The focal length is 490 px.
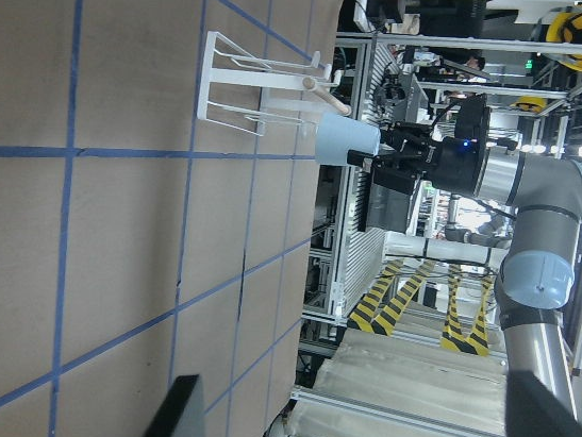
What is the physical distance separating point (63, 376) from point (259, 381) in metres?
0.70

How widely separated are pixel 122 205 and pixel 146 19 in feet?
0.75

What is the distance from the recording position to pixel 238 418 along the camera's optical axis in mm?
1118

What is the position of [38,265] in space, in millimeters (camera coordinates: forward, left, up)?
(506, 251, -47)

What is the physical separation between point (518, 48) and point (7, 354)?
5.733 ft

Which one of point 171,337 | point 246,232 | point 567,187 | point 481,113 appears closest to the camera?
point 567,187

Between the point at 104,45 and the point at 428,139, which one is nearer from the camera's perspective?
the point at 104,45

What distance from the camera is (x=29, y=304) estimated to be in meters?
0.50

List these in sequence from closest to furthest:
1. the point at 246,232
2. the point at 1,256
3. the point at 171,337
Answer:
the point at 1,256 → the point at 171,337 → the point at 246,232

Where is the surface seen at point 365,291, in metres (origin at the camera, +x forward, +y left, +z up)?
(2.467, -0.373, -0.368)

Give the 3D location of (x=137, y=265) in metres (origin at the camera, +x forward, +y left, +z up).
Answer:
(0.664, 0.202, -0.062)

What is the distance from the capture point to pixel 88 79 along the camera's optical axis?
0.53 metres

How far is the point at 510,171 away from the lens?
0.60m

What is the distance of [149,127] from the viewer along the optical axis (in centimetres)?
64.0

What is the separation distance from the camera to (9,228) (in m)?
0.47

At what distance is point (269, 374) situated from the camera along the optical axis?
128.0 cm

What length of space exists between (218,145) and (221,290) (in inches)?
10.88

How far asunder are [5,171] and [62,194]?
7.3 cm

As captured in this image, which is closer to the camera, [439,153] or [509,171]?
[509,171]

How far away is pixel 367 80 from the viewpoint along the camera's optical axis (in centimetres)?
190.7

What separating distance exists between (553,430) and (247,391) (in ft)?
3.58

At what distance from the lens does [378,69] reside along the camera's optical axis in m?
2.01

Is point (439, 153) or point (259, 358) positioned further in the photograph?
point (259, 358)
